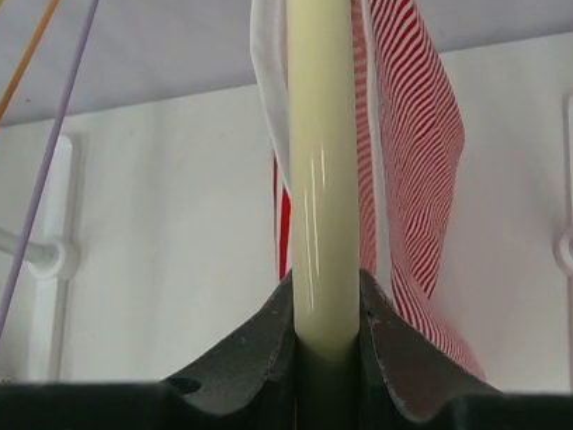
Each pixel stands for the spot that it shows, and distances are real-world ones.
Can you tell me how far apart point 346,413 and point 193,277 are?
2.012 feet

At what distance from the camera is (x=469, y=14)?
63.0 cm

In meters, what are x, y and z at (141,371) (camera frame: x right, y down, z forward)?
(-0.171, 0.186, 0.679)

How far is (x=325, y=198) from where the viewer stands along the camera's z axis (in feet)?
0.315

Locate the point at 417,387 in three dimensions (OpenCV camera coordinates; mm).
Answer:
(17, 23, 71)

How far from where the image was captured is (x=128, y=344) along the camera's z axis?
2.286 ft

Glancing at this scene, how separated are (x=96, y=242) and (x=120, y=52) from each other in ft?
0.821

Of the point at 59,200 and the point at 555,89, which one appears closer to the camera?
the point at 555,89

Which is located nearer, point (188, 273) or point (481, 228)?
point (481, 228)

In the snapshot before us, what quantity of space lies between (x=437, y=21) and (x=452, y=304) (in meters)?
0.337

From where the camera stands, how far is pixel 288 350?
9.1 cm

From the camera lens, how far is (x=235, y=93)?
0.770 metres

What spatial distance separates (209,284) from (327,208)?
60.5 centimetres

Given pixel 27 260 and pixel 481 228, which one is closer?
pixel 481 228

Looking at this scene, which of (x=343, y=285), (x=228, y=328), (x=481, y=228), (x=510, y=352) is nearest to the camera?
(x=343, y=285)

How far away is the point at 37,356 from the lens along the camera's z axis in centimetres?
71.3

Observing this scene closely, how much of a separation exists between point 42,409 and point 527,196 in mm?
628

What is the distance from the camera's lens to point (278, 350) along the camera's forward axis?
0.089m

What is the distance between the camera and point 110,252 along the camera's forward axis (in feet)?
2.460

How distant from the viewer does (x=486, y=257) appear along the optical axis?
587 millimetres

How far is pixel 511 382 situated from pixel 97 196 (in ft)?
1.905

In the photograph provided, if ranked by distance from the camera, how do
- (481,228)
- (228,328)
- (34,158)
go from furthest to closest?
(34,158) > (228,328) > (481,228)

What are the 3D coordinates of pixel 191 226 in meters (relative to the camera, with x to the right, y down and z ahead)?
(-0.119, 0.015, 0.722)
